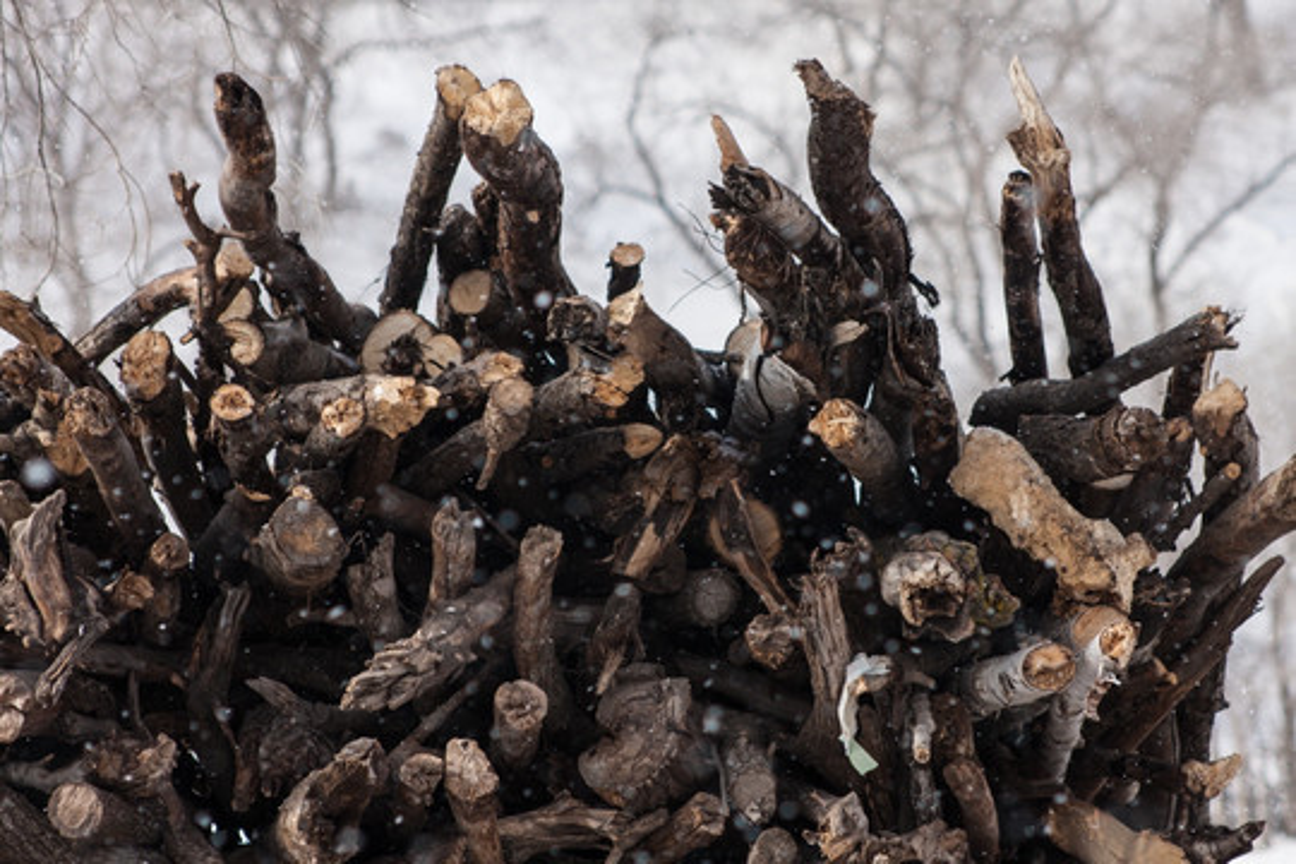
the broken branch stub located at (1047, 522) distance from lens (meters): 2.36
